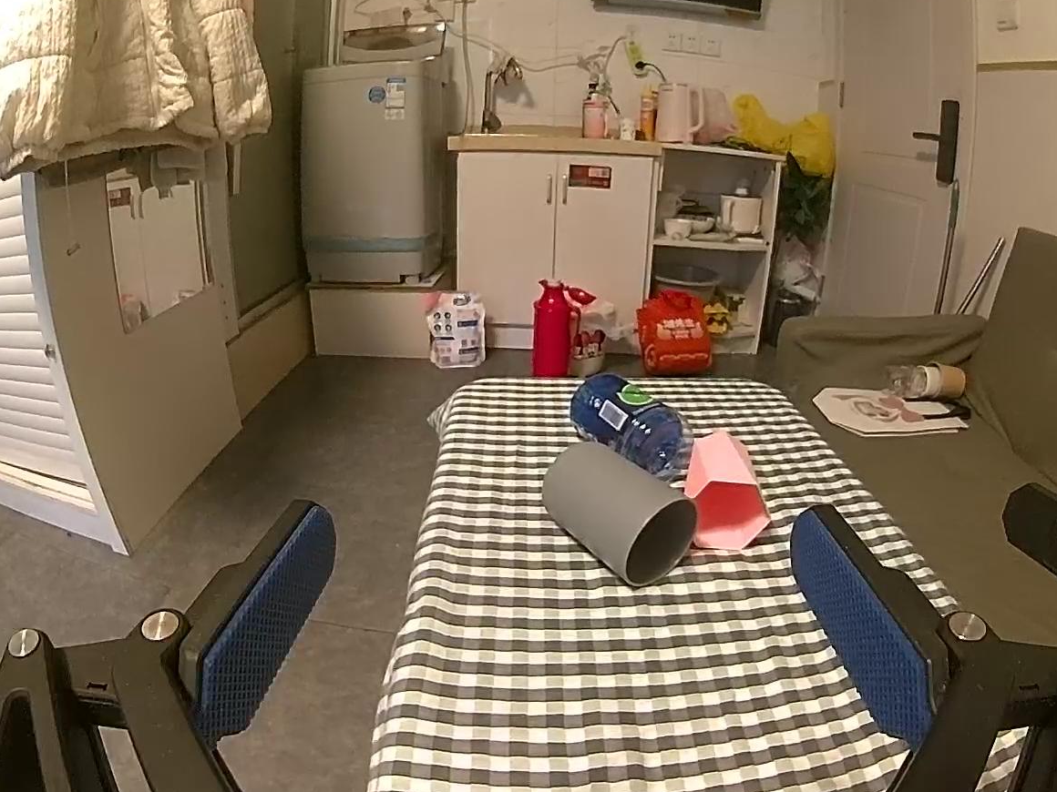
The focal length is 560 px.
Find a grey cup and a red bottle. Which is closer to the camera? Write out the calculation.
Grey cup: pixel (639, 523), depth ≈ 34.2 cm
Red bottle: pixel (553, 310), depth ≈ 171.3 cm
Comparison: 34.2 < 171.3
Answer: grey cup
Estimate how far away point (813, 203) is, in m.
2.079
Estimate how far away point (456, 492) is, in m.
0.460
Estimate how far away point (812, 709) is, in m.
0.257
